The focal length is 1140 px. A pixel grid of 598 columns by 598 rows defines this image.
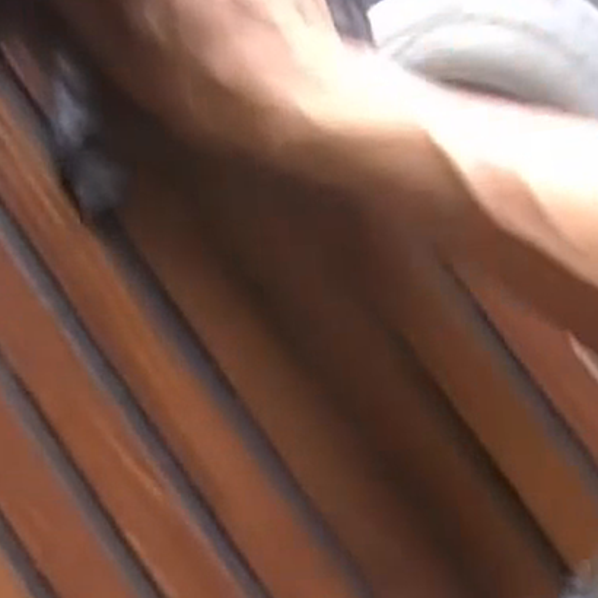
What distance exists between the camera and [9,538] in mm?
420

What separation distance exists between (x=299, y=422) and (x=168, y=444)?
0.164ft

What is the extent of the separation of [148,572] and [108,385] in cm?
7.1

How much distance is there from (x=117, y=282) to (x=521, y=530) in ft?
0.587

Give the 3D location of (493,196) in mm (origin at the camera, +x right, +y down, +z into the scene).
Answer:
(60, -32, 352)

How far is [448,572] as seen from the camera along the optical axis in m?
0.422

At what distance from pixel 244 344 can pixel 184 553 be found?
8.0 cm

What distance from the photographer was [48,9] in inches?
17.26

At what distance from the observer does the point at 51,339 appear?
434 millimetres

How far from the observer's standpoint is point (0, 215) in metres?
0.443

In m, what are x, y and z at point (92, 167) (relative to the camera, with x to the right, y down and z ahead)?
(-0.078, -0.050, 0.436)

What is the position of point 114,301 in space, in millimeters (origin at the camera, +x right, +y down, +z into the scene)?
(-70, 1, 437)

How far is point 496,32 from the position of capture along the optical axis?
104.6cm

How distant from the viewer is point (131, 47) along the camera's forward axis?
0.412m

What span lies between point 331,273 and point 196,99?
8.2cm

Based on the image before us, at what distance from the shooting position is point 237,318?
0.437 metres

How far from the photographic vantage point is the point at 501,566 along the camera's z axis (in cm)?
42.3

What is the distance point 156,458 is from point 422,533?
0.103m
